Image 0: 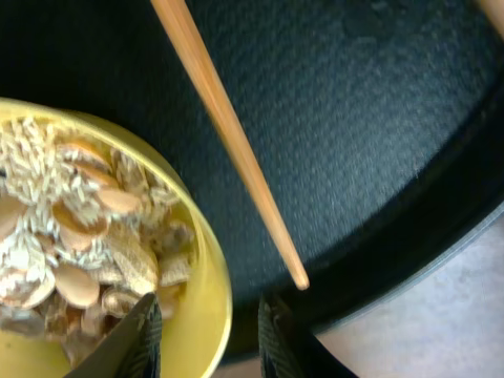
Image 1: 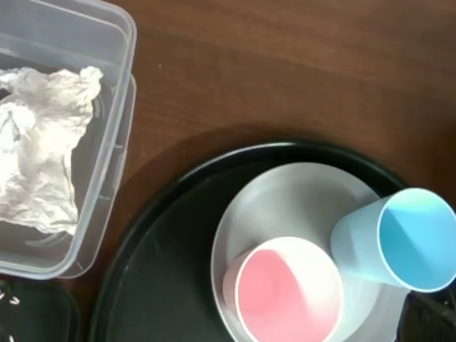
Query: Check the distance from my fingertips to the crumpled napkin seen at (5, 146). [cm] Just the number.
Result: 24.9
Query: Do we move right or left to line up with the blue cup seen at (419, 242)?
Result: right
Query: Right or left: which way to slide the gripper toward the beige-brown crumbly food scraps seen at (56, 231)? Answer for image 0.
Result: left
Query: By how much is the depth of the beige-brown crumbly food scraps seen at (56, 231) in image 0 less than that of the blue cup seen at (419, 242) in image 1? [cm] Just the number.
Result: 22.8
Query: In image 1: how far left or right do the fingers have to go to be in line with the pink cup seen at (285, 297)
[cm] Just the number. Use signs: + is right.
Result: 5.8
